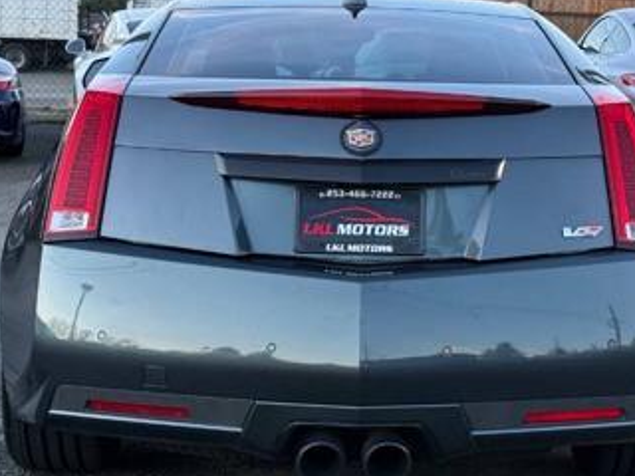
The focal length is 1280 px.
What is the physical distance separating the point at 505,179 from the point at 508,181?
0.01 meters

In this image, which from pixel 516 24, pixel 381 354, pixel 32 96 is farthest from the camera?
pixel 32 96

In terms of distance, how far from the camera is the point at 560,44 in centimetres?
422

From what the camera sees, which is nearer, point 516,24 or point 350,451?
point 350,451

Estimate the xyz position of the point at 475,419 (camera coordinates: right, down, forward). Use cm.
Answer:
(40, 46, 323)

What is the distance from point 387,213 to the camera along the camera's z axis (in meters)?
3.26

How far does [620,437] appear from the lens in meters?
3.36

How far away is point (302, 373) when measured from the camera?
125 inches

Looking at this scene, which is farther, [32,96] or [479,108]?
[32,96]

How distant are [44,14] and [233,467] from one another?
37.7 meters

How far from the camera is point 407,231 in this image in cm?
327

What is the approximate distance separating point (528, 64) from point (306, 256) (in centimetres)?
109

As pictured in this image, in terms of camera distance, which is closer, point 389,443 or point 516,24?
point 389,443

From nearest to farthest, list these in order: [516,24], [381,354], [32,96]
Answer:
[381,354] → [516,24] → [32,96]

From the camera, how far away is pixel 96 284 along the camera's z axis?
10.8 feet

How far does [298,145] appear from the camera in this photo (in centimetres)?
328

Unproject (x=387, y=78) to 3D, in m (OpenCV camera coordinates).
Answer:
(0.20, -0.46, 3.70)

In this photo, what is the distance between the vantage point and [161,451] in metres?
4.24

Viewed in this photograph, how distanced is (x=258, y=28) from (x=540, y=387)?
5.09 feet

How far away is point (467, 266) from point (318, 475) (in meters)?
0.66

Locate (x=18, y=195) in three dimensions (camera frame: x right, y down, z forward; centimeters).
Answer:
(-218, -31, 943)

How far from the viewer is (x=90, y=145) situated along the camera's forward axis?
3429 millimetres

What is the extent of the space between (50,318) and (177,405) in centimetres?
40
